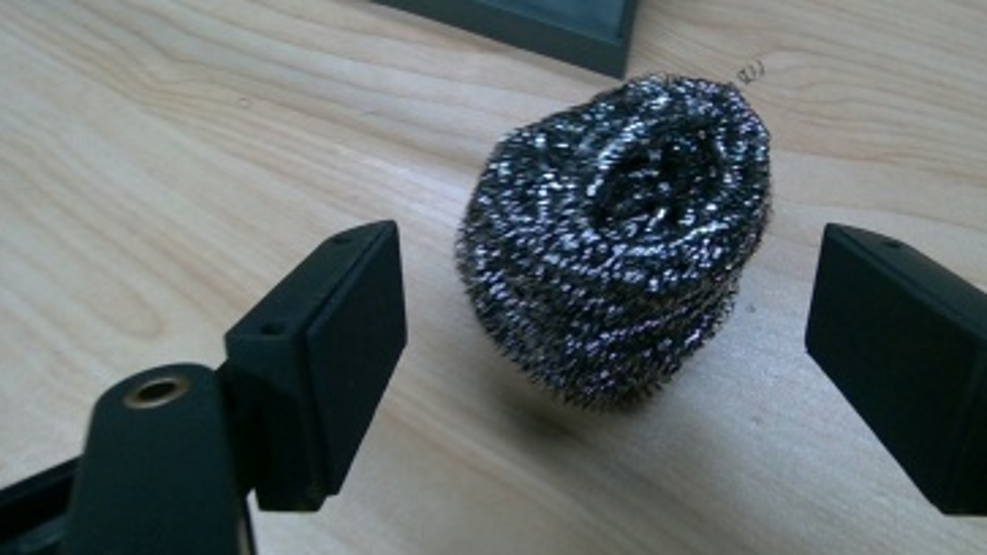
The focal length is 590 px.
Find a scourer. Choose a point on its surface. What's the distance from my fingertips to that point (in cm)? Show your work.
Where the fingertips would meet: at (605, 273), depth ≈ 11.2 cm
Scourer: at (624, 240), depth ≈ 9.9 cm
Forward = object depth − fingertip depth = 9.9 − 11.2 = -1.3 cm
Right of the fingertips ≈ 0.2 cm
Down from the fingertips ≈ -0.6 cm
Straight-line distance = √(forward² + right² + down²) = √((-1.3)² + 0.2² + (-0.6)²) = 1.4 cm
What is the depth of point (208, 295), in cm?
14.4
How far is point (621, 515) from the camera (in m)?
0.124
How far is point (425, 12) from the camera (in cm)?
18.5
